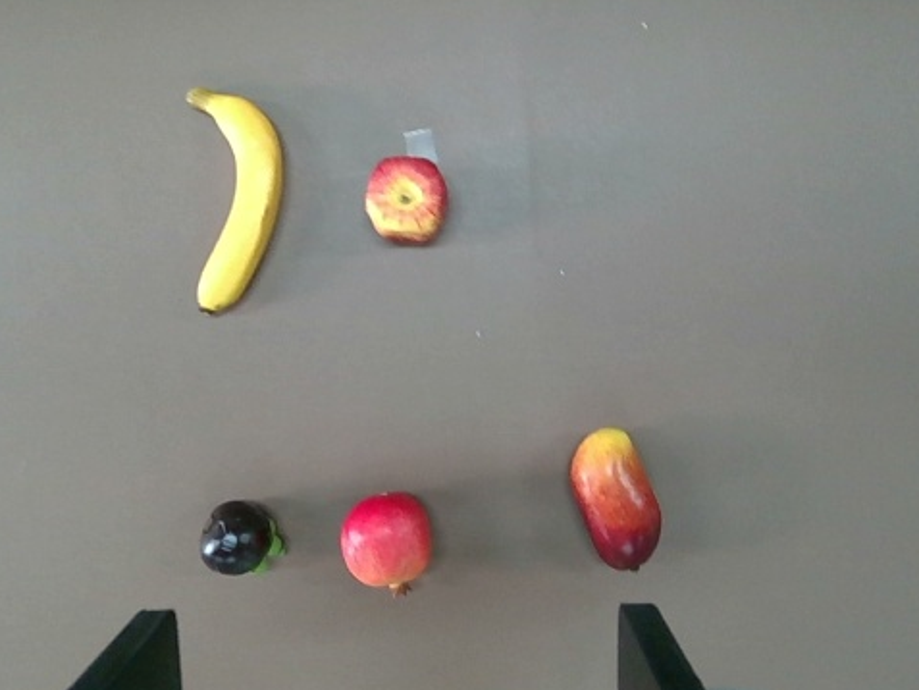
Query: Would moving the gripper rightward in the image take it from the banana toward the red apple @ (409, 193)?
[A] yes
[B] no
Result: A
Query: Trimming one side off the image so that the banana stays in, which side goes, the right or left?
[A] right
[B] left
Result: A
